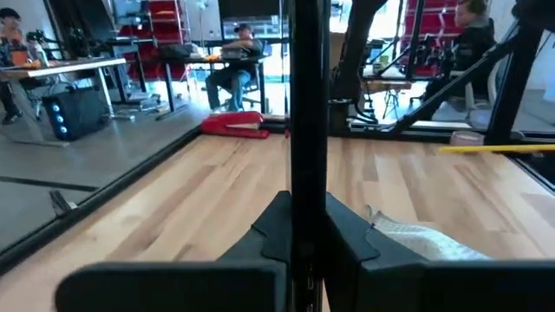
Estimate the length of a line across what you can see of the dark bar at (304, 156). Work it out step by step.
Actual size ~ 1.0 cm
Opposite edges: (290, 156), (326, 156)
Size in the image = 326 - 290 = 36 px
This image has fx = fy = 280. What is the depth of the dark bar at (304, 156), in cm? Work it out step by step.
Distance = focal length * actual size / size in the image = 280 * 1.0 / 36 = 7.8 cm
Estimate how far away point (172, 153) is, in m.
0.658
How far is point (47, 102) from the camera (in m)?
2.891
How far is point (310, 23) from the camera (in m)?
0.073
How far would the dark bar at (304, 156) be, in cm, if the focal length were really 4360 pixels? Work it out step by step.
Distance = focal length * actual size / size in the image = 4360 * 1.0 / 36 = 121.1 cm
